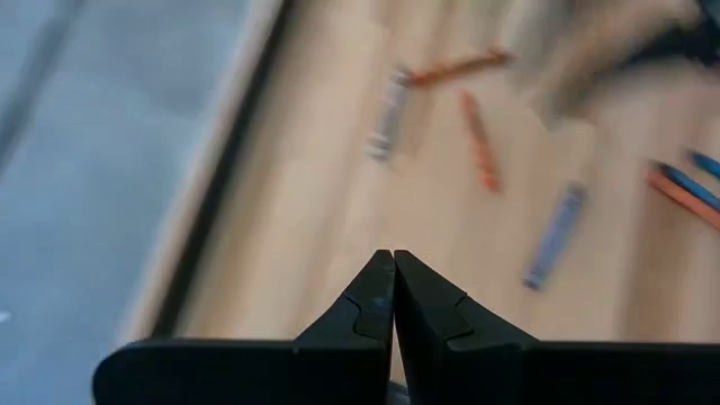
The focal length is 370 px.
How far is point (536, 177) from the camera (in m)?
0.293
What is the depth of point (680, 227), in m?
0.278
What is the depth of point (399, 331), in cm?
9.1
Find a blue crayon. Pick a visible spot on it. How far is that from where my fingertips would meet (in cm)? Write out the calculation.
Where the fingertips would meet: pixel (396, 269), depth ≈ 11.0 cm
Blue crayon: pixel (556, 237), depth ≈ 28.3 cm
Ahead = object depth - fingertip depth = 28.3 - 11.0 = 17.3 cm
Right of the fingertips ≈ 14.1 cm
Down from the fingertips ≈ 0.6 cm
Total distance = √(ahead² + right² + down²) = √(17.3² + 14.1² + 0.6²) = 22.3 cm
